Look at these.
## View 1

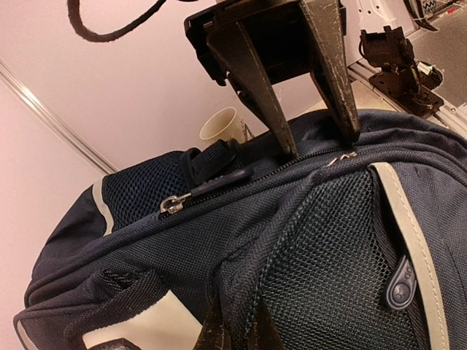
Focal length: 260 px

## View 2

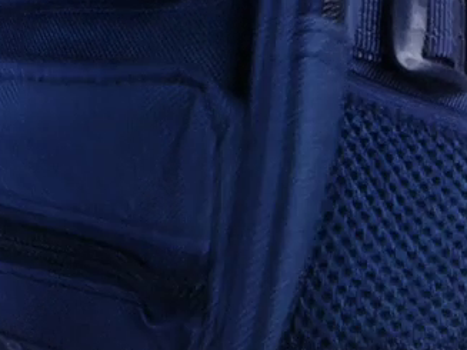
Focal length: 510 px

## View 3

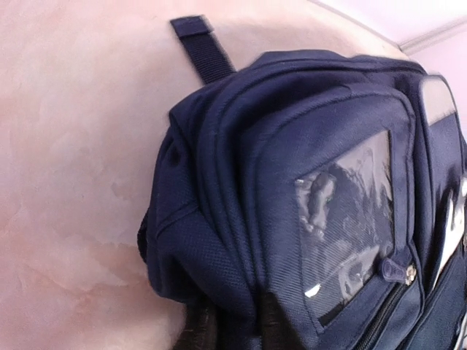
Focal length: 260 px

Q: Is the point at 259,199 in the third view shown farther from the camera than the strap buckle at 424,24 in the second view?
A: no
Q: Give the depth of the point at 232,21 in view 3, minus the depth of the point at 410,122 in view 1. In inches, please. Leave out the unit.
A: 1.5
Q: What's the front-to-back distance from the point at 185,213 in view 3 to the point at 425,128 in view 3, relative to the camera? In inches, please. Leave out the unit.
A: 2.4
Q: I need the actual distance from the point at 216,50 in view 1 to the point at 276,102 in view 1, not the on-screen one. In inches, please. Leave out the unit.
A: 1.7
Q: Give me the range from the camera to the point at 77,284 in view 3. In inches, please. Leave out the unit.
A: 3.5
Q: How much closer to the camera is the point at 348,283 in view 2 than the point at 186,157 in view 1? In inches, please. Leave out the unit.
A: 1.7
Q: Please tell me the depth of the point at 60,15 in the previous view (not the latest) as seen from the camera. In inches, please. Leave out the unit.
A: 5.1
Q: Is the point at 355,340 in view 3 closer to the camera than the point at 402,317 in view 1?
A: no
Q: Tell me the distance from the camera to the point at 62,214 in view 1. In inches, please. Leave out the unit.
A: 20.9
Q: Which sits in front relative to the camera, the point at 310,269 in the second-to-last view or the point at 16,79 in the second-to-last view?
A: point at 310,269 in the second-to-last view
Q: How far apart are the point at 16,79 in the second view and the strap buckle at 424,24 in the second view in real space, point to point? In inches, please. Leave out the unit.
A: 4.4
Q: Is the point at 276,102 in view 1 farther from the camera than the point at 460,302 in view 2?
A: yes
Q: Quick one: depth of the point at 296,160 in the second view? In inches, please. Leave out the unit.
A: 3.4
